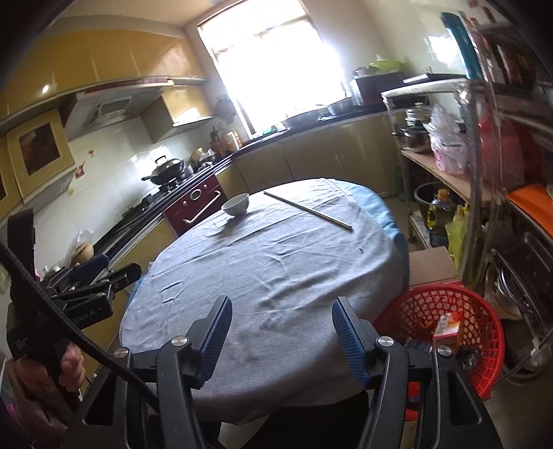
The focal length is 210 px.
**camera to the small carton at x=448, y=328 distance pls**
0.248 m

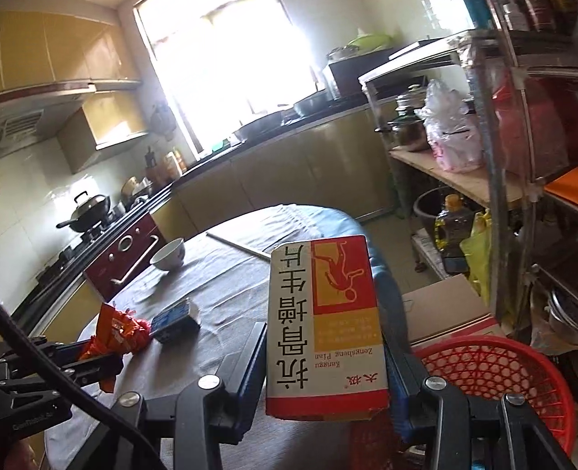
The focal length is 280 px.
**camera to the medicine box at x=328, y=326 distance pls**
0.099 m

